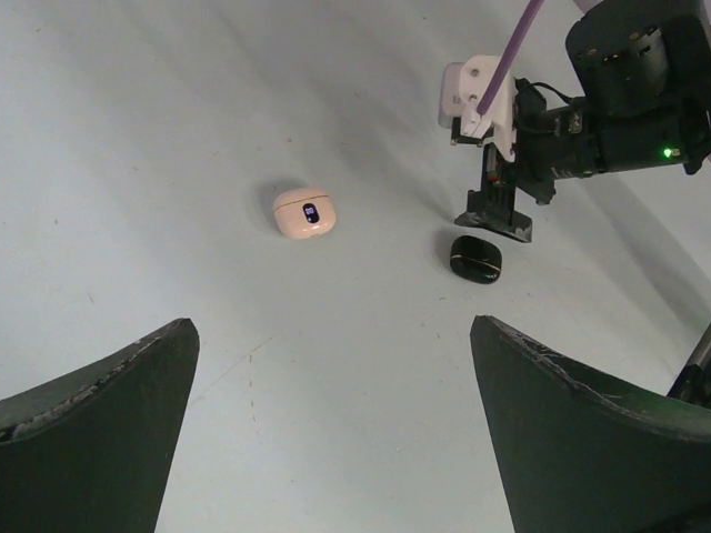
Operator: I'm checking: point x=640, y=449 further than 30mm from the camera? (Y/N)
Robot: Y.
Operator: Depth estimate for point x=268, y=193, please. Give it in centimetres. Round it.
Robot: 43cm.
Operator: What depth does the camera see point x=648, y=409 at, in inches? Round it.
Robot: 3in.
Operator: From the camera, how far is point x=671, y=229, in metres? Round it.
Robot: 0.64m.
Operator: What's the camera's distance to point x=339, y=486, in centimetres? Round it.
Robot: 37cm.
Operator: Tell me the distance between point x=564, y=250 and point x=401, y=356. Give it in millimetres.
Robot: 254mm.
